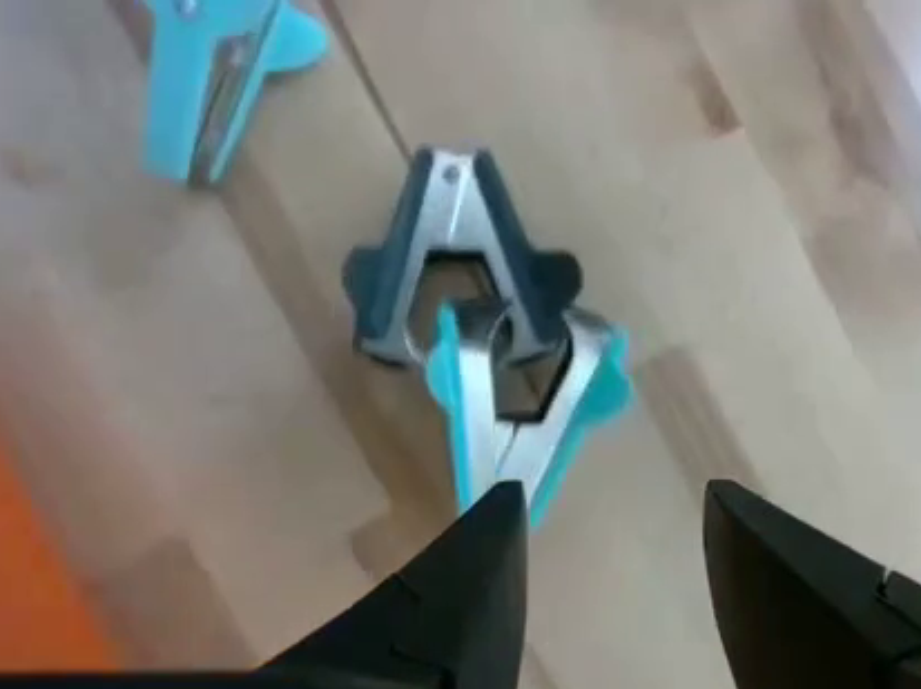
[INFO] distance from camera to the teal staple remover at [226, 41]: 14.8cm
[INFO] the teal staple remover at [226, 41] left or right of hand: Left
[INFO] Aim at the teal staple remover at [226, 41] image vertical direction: Up
